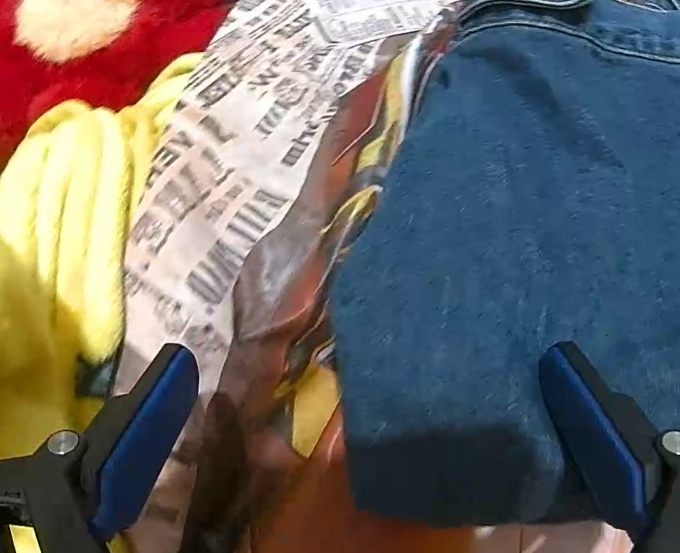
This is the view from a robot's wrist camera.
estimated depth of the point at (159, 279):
15.8 cm
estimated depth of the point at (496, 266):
12.9 cm
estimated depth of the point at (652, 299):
11.9 cm
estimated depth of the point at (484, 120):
15.5 cm
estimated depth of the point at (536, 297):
12.5 cm
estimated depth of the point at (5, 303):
9.0 cm
